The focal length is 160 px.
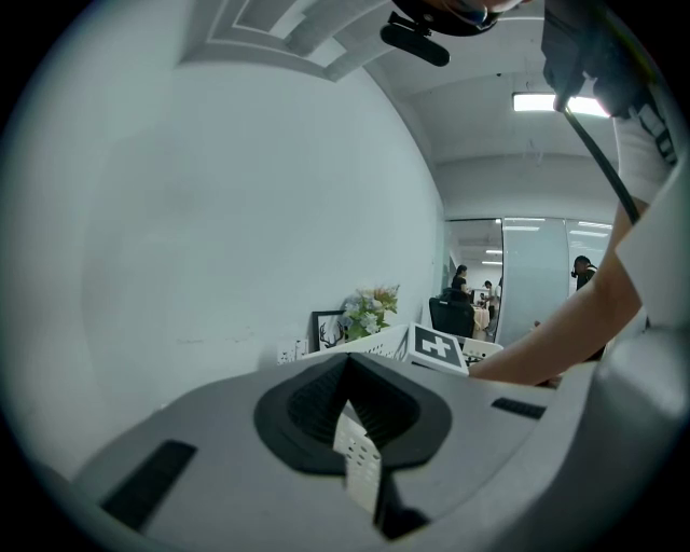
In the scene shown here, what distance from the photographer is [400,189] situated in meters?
1.041

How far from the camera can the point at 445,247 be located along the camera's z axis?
7.268 feet

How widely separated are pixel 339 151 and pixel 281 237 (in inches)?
18.04

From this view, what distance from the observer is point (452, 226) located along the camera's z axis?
8.200ft

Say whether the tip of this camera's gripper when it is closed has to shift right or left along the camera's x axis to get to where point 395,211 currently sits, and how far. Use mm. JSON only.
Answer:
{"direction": "right", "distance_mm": 316}

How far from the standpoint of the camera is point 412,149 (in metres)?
1.282

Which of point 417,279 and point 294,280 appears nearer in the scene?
point 294,280

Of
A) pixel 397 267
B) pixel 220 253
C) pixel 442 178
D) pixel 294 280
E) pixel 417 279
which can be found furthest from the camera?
pixel 442 178

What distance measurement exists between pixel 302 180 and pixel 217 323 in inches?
19.41

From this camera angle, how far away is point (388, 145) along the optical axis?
929mm

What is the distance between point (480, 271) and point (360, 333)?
497.4 cm

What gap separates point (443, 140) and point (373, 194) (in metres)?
2.039

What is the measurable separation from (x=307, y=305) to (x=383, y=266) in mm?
508

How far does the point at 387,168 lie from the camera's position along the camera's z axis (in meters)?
0.903

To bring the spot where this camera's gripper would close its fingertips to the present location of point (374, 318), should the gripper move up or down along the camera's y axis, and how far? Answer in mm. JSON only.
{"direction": "down", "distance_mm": 102}

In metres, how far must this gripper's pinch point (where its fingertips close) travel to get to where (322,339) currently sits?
0.475

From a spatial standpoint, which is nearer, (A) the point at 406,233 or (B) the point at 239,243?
(B) the point at 239,243

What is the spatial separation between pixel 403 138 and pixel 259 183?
55.77 inches

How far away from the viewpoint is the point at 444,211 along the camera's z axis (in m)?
2.305

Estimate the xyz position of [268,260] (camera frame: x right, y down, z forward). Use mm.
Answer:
(-213, -39, 437)

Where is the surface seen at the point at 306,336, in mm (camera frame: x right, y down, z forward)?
(-129, 217, 534)

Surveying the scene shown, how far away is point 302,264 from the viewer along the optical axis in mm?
519

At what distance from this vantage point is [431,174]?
1819 mm

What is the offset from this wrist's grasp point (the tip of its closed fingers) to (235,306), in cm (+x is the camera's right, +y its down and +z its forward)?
(-28.9, 3.1, 26.3)

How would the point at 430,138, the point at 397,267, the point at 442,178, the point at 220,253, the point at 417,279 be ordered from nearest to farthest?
the point at 220,253 < the point at 397,267 < the point at 417,279 < the point at 430,138 < the point at 442,178

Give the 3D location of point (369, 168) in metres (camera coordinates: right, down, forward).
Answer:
(0.131, -0.550, 0.759)

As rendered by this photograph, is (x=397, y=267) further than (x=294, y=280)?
Yes
